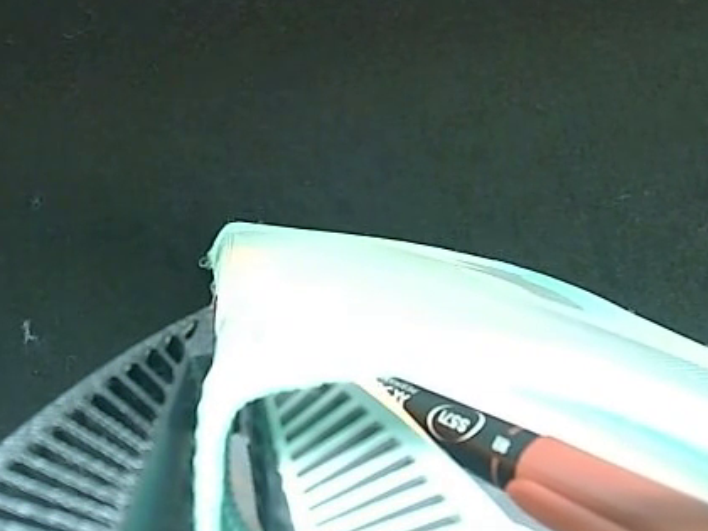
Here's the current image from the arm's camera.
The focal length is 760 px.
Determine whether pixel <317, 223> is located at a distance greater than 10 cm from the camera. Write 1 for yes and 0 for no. 1
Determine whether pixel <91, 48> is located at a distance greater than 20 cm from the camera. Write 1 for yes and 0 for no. 1
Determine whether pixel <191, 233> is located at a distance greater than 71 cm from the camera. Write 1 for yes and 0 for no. 0
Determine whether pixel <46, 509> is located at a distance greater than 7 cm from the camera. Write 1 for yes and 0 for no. 1
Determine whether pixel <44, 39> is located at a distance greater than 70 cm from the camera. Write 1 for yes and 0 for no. 0
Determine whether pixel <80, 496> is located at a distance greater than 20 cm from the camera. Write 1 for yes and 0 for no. 0
